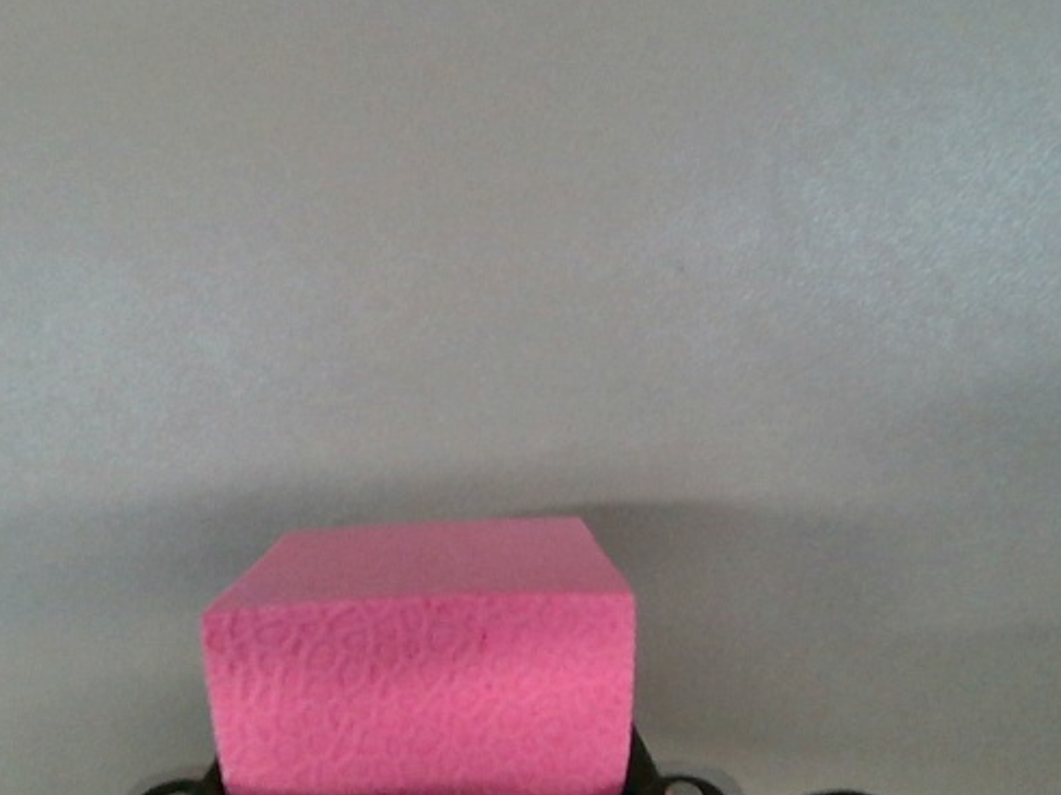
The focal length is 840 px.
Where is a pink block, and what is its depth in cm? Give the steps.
Pixel: (421, 681)
Edges: (215, 721), (629, 721)
Size in pixels = 629 - 215 = 414 px
True size: about 5.6 cm
Depth = focal length * true size / size in pixels = 840 * 5.6 / 414 = 11.4 cm
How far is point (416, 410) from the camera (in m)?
0.223
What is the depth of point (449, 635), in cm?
11.0
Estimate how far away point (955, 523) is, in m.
0.201
